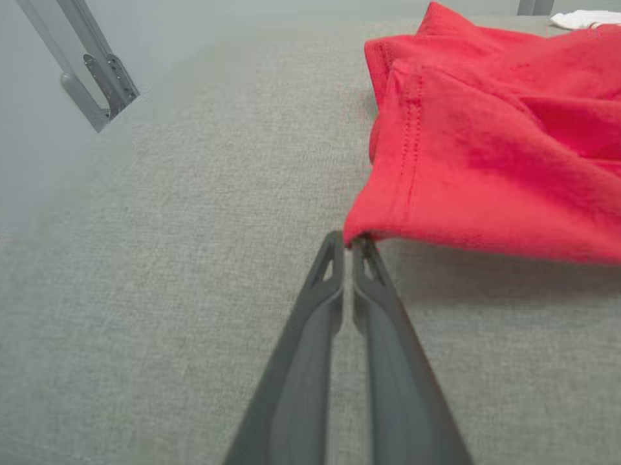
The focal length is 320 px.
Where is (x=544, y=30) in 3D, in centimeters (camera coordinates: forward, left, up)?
(27.6, -22.8, 19.9)

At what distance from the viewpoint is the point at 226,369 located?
14.5cm

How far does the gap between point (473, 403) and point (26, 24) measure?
0.961m

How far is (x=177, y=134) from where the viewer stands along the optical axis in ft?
0.847

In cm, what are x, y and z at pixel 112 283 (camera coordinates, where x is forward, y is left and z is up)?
(17.9, 10.7, -2.8)

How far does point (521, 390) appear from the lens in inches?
4.67

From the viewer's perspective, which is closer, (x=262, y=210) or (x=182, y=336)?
(x=182, y=336)

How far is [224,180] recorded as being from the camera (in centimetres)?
21.0

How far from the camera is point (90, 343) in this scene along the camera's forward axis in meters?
0.164

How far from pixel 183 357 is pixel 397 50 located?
213mm

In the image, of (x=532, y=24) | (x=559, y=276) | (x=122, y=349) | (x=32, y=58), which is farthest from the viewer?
(x=32, y=58)

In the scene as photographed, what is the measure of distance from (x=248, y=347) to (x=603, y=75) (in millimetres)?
261

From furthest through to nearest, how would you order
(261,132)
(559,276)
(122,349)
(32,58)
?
(32,58) > (261,132) > (122,349) > (559,276)

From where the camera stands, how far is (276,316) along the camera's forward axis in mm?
152

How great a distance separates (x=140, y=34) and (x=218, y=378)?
0.913 metres

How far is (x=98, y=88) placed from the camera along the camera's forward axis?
2.751 feet

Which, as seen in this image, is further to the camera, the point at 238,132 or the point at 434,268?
the point at 238,132

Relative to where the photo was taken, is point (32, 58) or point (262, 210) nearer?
point (262, 210)

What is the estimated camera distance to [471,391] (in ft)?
0.401

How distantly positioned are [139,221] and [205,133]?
8.7cm

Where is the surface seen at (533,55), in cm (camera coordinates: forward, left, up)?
(18.0, -14.0, 11.2)

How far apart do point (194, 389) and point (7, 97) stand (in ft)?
2.607

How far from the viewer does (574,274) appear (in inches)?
5.26
